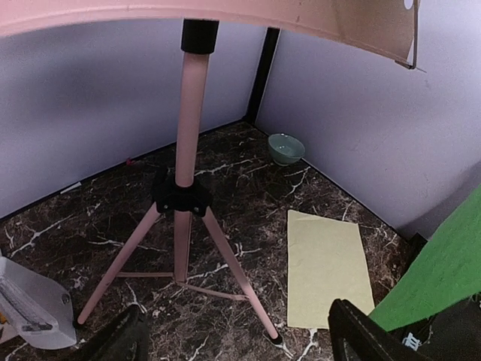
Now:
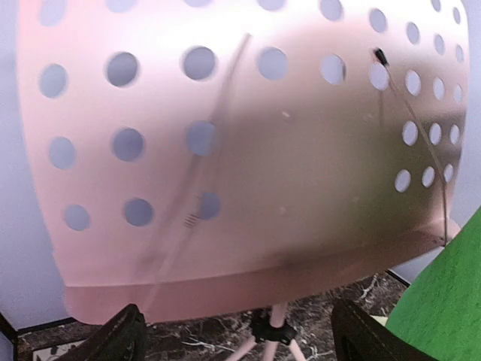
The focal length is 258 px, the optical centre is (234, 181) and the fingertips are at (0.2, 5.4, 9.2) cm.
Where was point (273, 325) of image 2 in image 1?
[179, 184]
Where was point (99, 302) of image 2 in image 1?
out of view
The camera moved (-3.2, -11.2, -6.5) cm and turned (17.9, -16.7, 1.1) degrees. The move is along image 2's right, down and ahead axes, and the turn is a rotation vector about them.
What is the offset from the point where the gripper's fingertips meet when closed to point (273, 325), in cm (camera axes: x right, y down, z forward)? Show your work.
In image 1: (179, 184)
Lens distortion: too large to triangulate
Depth ≈ 30.8 cm
Right of the camera ≈ 5.2 cm
Down from the camera ≈ 19.3 cm
Offset = (right, down, depth) - fingertips = (5.2, 19.3, 30.8) - (0.2, 5.4, 9.2) = (5.0, 13.9, 21.6) cm
Is that point where the fingertips would close? no
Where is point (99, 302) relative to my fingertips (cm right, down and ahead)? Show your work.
In image 1: out of view, so can't triangulate
Depth ≈ 15.3 cm
Right of the camera ≈ -9.6 cm
Down from the camera ≈ 8.6 cm
Offset = (right, down, depth) - fingertips = (-9.6, 8.6, 15.3) - (0.2, 5.4, 9.2) = (-9.8, 3.2, 6.1) cm
Is that point where the fingertips would close? no
